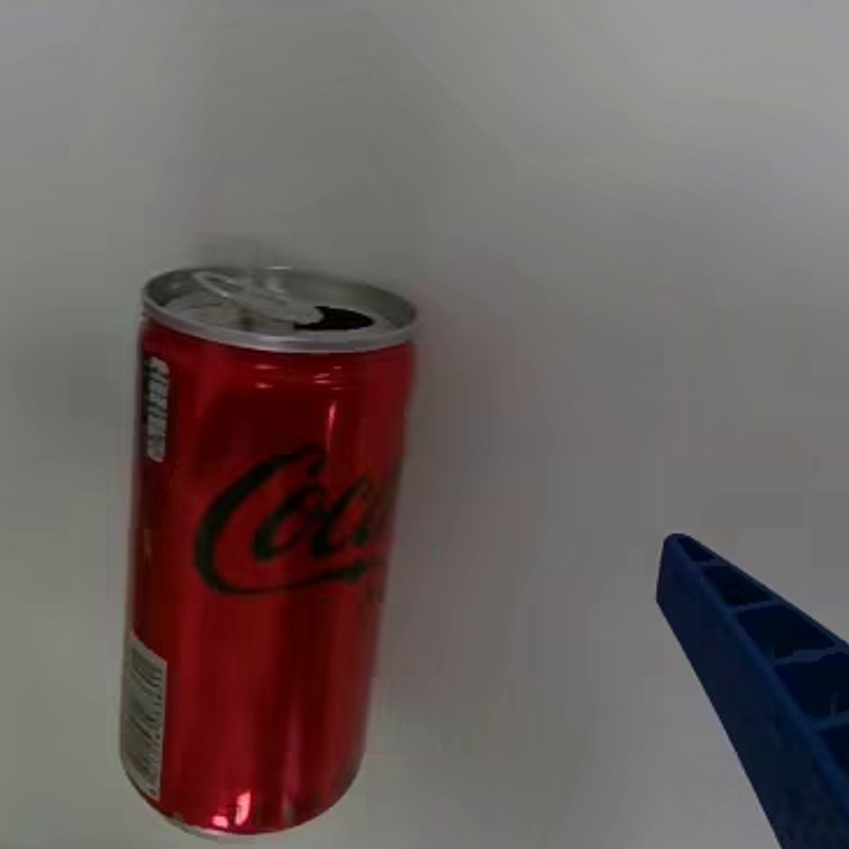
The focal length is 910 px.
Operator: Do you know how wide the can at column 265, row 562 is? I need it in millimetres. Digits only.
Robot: 49
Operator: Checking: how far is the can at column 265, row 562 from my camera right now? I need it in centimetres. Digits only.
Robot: 15.7
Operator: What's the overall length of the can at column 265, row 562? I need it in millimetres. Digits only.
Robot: 112
